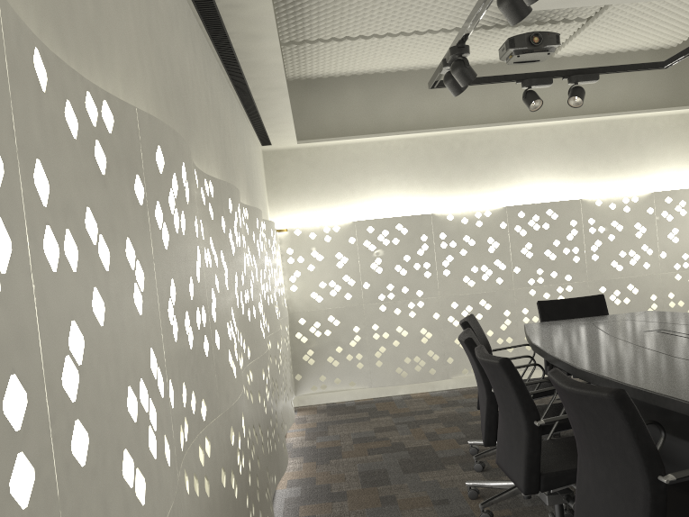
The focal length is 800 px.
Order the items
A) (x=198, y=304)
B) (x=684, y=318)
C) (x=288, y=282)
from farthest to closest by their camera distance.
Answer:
1. (x=288, y=282)
2. (x=684, y=318)
3. (x=198, y=304)

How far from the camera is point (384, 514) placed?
3410mm

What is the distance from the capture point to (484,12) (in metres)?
3.29

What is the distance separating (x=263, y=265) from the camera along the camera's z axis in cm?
409

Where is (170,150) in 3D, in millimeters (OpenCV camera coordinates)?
(-342, -211, 1600)

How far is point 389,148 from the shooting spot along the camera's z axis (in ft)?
20.8

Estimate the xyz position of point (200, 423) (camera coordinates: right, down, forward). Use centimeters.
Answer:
(-32, 37, 180)

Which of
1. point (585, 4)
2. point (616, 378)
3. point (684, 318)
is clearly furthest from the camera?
point (684, 318)

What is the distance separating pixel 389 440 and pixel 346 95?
9.34 feet

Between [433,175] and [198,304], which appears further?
[433,175]

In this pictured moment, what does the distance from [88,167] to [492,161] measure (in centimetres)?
551

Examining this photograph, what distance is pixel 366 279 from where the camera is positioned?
20.3 feet

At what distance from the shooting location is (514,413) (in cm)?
256

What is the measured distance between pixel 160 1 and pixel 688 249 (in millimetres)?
5261

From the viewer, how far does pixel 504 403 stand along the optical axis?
2622 mm

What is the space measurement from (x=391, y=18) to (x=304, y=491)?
8.91ft

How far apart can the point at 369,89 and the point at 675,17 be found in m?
2.27

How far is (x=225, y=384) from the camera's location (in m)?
2.09

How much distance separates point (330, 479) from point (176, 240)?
273 centimetres

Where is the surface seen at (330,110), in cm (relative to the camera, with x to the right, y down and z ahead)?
(-10, -116, 633)

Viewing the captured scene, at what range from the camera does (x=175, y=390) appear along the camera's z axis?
1494 mm

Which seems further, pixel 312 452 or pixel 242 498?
pixel 312 452

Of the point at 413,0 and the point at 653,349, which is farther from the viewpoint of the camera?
the point at 413,0
